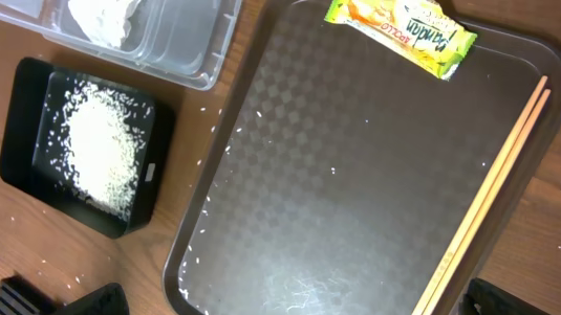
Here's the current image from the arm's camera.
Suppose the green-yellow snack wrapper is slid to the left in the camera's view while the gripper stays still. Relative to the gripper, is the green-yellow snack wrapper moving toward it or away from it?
toward it
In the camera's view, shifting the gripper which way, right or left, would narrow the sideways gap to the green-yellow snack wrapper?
right
